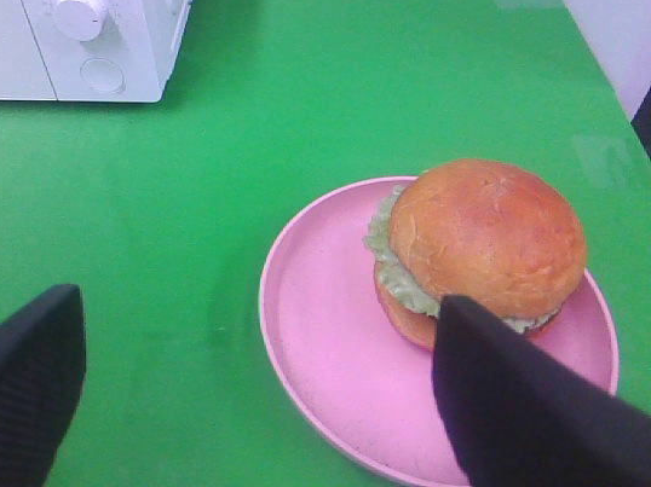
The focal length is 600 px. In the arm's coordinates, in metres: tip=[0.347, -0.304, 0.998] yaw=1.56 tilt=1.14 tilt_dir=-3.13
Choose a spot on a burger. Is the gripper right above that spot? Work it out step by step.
Burger: pixel (478, 244)
Where the gripper would land: below the image
Offset right in the image ≈ 0.114 m
Offset up in the image ≈ 0.139 m
Image right, in the arm's axes = (cos(yaw), sin(yaw)) = (cos(1.56), sin(1.56)) = (0.011, 1.000)
Image up, in the arm's axes = (-sin(yaw), cos(yaw)) = (-1.000, 0.011)
Move = offset right × image right + offset up × image up = 0.114 × (0.011, 1.000) + 0.139 × (-1.000, 0.011) = (-0.138, 0.116) m
Target = tip + move = (0.347, -0.304) + (-0.138, 0.116) = (0.209, -0.188) m
Length of the move = √((-0.138)² + 0.116²) = 0.180 m
Lined up (within 0.02 m)? 0.180 ≥ 0.02, so no
